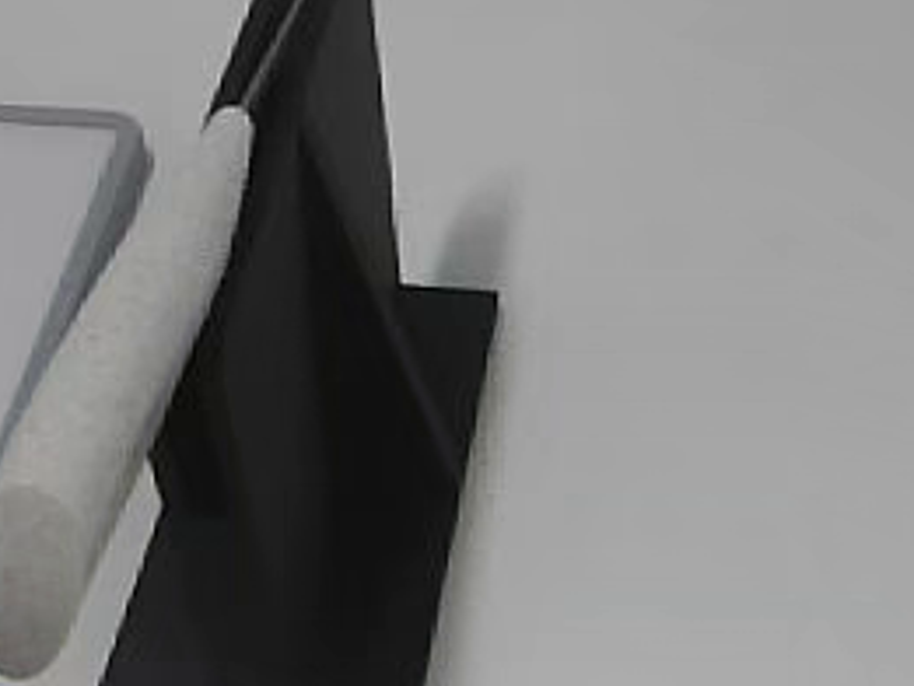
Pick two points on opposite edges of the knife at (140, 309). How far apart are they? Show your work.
Actual span ≈ 2.0 cm
Edges: (92, 288), (198, 334)
Apparent span = sqrt((198 - 92)^2 + (334 - 288)^2) = 116 px
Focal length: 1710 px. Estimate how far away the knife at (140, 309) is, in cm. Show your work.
Distance = focal length * actual span / apparent span = 1710 * 2.0 / 116 = 29.5 cm
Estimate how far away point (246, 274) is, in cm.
34.7
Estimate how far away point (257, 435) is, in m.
0.368
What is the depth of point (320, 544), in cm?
43.3
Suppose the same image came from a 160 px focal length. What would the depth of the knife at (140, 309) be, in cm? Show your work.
Distance = focal length * actual span / apparent span = 160 * 2.0 / 116 = 2.8 cm
